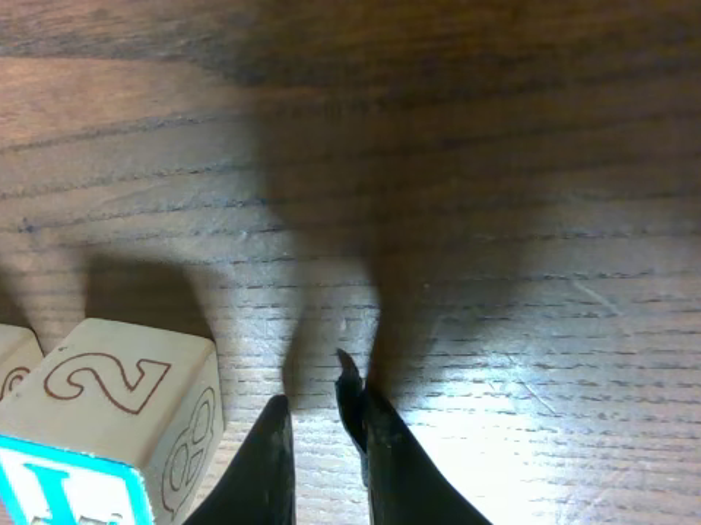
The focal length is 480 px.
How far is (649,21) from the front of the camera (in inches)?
2.26

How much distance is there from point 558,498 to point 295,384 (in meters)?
0.059

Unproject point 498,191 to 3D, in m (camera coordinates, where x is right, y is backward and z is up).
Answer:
(0.021, -0.070, 0.010)

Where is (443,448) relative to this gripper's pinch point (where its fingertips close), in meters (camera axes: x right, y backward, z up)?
(0.026, -0.004, -0.004)

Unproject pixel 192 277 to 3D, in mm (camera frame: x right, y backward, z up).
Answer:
(-30, -87, -3)

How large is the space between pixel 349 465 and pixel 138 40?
9.3 cm

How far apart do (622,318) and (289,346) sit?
2.23 inches

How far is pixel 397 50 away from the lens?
0.205ft

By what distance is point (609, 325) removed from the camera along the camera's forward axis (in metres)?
0.078

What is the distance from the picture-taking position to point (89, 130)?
7.5 cm

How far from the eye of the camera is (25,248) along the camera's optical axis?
0.089 m

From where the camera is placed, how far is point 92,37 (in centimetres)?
6.7

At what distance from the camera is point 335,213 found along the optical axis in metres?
0.076

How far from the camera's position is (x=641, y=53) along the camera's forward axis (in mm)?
59

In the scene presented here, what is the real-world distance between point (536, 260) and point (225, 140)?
0.168 feet

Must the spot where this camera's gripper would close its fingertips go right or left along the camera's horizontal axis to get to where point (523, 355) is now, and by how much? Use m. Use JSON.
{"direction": "right", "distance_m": 0.037}

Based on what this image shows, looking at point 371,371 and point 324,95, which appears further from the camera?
point 371,371

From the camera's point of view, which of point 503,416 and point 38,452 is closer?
point 38,452

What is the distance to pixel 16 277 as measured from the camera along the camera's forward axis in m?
0.094

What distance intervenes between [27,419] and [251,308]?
0.135 ft

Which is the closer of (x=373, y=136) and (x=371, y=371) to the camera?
(x=373, y=136)

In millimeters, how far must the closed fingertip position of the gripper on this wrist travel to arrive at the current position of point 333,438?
9

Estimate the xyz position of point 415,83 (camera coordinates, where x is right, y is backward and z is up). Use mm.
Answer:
(9, -64, 24)
